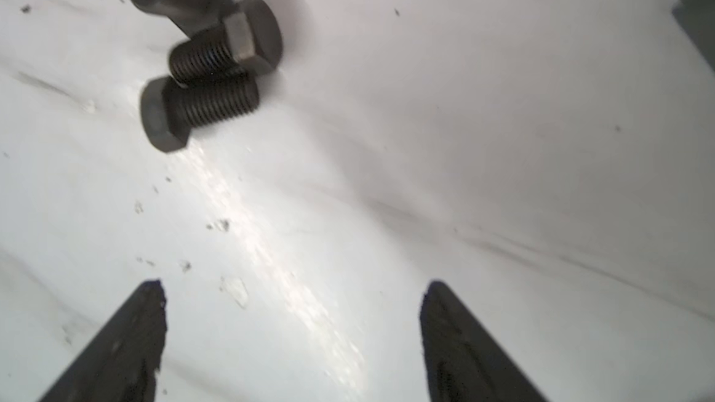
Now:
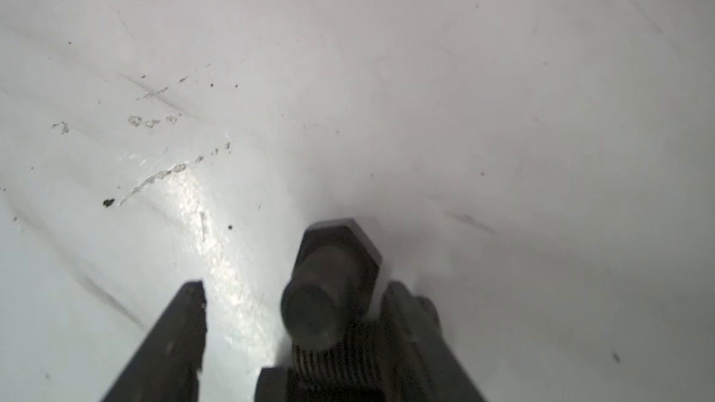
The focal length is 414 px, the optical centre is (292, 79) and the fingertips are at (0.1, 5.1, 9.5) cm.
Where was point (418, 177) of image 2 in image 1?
out of view
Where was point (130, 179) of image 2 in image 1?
out of view
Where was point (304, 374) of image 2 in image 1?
[178, 74]
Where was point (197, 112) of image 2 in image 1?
out of view
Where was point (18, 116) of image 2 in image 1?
out of view
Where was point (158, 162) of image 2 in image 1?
out of view
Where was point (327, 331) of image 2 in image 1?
[160, 2]
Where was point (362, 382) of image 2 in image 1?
[216, 63]
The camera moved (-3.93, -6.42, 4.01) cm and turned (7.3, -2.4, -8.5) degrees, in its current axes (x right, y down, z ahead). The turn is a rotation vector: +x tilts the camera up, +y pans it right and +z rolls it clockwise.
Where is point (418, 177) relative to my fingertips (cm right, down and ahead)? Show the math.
Same point in image 1: out of view, so can't triangulate
Depth ≈ 12.6 cm
Right of the camera ≈ 3.8 cm
Down from the camera ≈ 2.8 cm
From the fingertips = (right, down, depth) - fingertips = (3.8, 2.8, 12.6) - (0.1, 5.1, 9.5) = (3.7, -2.3, 3.1) cm
Between the fingers? no
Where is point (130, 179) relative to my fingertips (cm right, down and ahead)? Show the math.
Same point in image 1: out of view, so can't triangulate
Depth ≈ 15.2 cm
Right of the camera ≈ -5.9 cm
Down from the camera ≈ 3.4 cm
From the fingertips = (right, down, depth) - fingertips = (-5.9, 3.4, 15.2) - (0.1, 5.1, 9.5) = (-6.0, -1.7, 5.7) cm
Between the fingers? no
